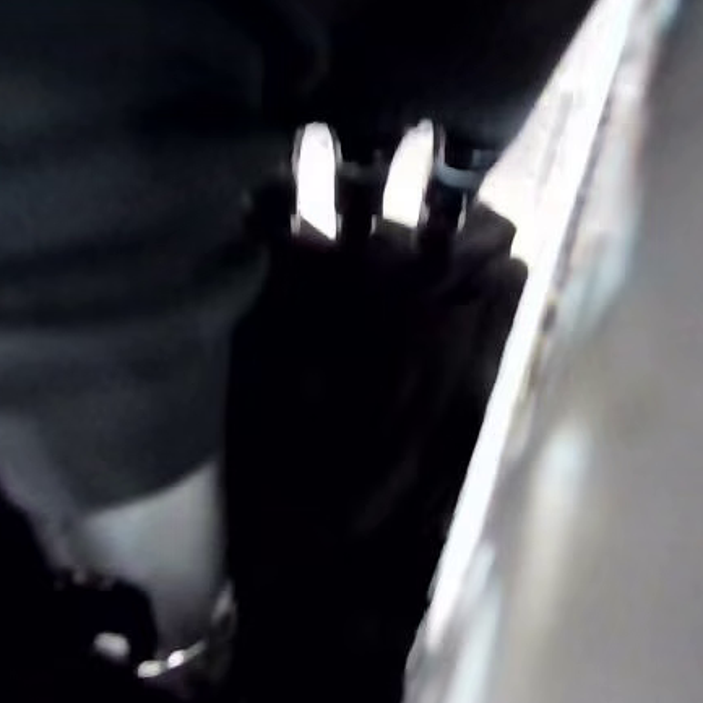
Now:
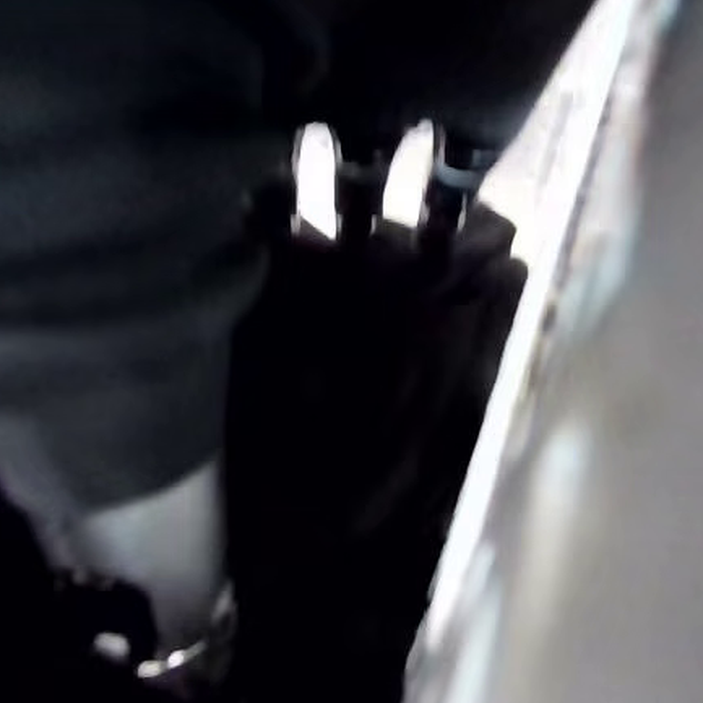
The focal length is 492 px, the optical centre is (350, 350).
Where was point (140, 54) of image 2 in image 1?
on the gripper
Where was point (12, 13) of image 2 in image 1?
on the gripper
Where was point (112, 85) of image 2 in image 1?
on the gripper
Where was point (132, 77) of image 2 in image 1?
on the gripper
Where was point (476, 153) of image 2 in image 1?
on the gripper
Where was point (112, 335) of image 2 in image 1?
on the gripper
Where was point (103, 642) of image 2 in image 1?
on the gripper
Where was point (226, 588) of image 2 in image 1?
on the gripper
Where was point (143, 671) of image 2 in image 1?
on the gripper
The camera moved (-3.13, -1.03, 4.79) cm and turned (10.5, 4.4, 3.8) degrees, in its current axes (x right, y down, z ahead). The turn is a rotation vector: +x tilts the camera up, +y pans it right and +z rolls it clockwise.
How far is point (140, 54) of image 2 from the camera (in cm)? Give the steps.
In image 1: it moves with the camera, so can't triangulate
Depth by eye ≈ 3.4 cm
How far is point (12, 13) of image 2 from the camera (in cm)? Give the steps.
In image 1: it moves with the camera, so can't triangulate
Depth by eye ≈ 3.3 cm
